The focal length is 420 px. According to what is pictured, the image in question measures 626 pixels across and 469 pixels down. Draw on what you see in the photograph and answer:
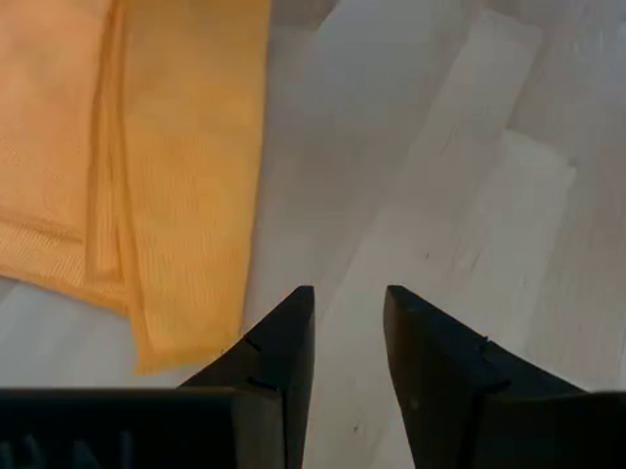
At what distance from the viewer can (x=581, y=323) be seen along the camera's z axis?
8.33 inches

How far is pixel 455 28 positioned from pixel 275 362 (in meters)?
0.301

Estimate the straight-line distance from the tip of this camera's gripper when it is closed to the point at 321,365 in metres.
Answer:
0.092

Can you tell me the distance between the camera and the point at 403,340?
8.6 cm

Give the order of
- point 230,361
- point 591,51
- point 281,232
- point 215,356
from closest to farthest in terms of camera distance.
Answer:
1. point 230,361
2. point 215,356
3. point 281,232
4. point 591,51

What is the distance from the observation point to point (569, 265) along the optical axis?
225 mm

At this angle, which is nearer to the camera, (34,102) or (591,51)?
(34,102)

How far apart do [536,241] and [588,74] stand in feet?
0.459

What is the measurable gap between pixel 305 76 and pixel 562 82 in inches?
6.71

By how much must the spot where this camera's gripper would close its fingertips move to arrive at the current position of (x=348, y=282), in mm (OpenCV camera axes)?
(9, 4, 101)

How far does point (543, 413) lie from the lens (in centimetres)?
4.5

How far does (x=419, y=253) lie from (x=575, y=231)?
0.092m

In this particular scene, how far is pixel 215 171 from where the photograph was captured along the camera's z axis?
0.229 m

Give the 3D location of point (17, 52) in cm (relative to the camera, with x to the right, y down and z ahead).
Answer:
(-18.1, -11.2, 25.5)

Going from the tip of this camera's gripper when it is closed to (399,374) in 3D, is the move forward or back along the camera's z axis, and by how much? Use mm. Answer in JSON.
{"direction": "back", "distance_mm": 21}

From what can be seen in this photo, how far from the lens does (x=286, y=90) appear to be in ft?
0.853

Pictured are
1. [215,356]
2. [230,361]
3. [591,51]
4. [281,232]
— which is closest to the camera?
[230,361]

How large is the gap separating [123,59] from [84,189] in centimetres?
8.9

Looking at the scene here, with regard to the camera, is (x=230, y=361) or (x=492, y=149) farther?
(x=492, y=149)

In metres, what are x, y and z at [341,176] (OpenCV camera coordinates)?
(0.016, -0.032, 0.237)

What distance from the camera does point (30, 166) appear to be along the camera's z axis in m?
0.224

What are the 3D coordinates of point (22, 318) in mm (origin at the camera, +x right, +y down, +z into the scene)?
(-134, 39, 191)

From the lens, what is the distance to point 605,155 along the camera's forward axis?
257 mm

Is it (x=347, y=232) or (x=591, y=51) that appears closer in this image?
(x=347, y=232)

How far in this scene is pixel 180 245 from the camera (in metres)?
0.210

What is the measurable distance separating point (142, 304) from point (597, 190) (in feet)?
0.845

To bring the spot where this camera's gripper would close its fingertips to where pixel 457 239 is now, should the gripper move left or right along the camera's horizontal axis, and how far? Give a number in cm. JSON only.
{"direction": "right", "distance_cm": 6.8}
